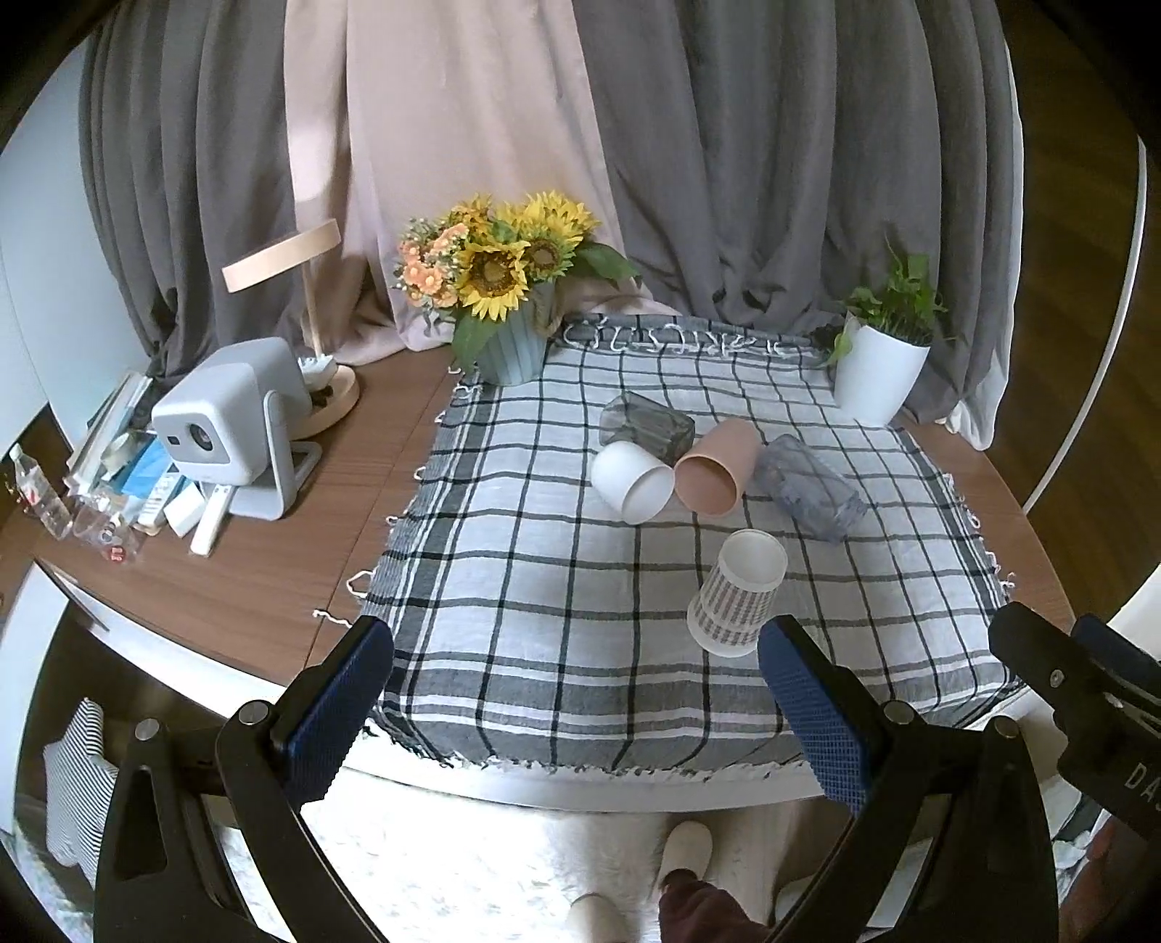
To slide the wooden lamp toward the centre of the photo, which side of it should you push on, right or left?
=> left
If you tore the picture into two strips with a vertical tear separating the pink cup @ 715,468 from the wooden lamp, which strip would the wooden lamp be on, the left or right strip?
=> left
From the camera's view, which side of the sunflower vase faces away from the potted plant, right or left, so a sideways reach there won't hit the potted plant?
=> left
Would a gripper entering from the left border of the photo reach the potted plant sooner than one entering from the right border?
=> no
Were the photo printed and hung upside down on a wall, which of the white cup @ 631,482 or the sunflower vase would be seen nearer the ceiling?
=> the white cup
